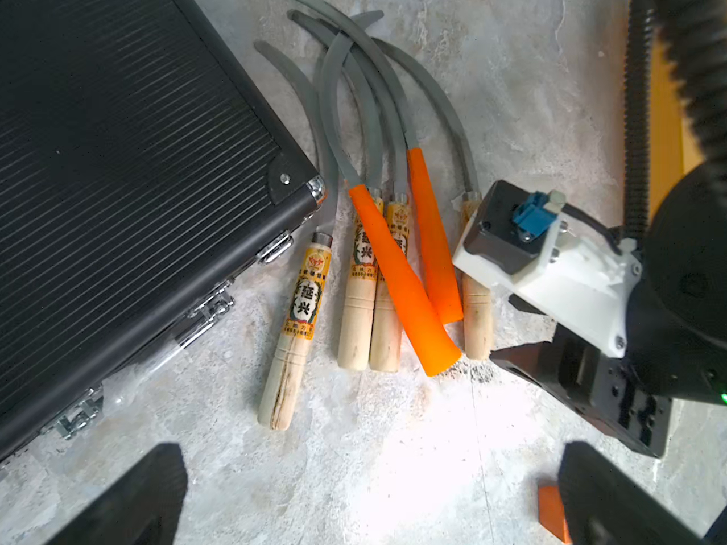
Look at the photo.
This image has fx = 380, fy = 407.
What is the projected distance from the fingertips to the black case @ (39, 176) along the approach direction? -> 14.2 centimetres
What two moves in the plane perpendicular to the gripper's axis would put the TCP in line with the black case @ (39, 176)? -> Left: 18.4 centimetres, up: 2.1 centimetres
